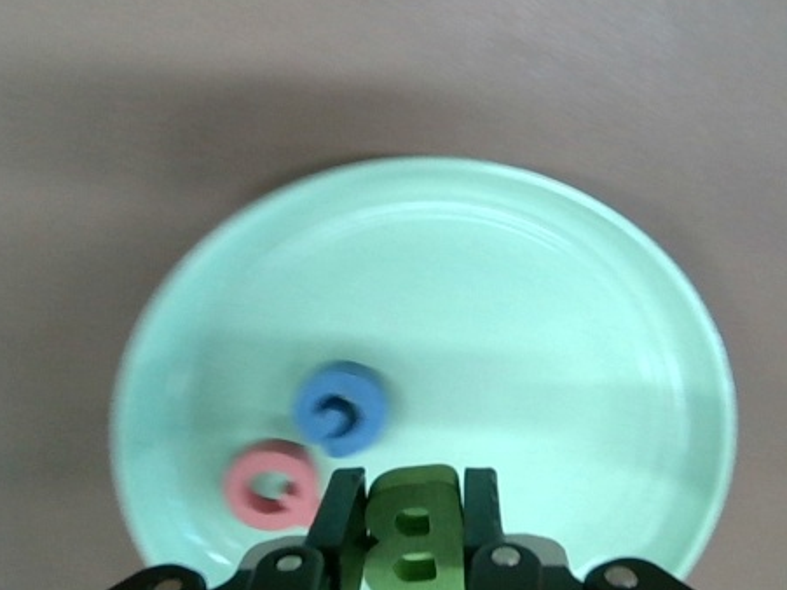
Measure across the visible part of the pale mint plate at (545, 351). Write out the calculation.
Real size ≈ 18.6 cm
Edges: (121, 375), (726, 362)
Apparent size = √((726 − 121)² + (375 − 362)²) = 605 px
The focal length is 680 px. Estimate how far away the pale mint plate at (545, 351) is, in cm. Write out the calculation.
Distance from the camera = focal length × real size ÷ apparent size = 680 × 18.6 ÷ 605 = 20.9 cm
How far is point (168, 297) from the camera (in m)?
0.198
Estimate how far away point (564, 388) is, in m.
0.233
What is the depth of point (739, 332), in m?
0.235
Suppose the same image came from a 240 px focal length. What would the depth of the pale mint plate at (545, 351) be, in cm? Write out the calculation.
Distance from the camera = focal length × real size ÷ apparent size = 240 × 18.6 ÷ 605 = 7.4 cm
